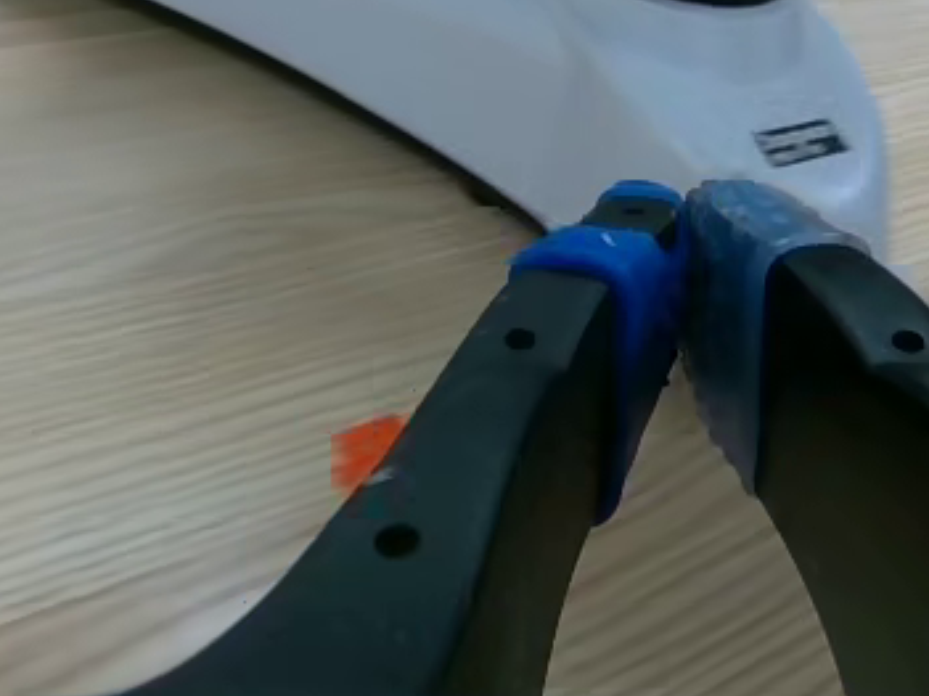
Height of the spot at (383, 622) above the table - 11.2 centimetres.
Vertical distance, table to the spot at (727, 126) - 5.7 centimetres.
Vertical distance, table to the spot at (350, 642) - 11.2 centimetres.
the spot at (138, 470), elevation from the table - 0.0 centimetres.
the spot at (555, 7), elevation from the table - 6.5 centimetres.
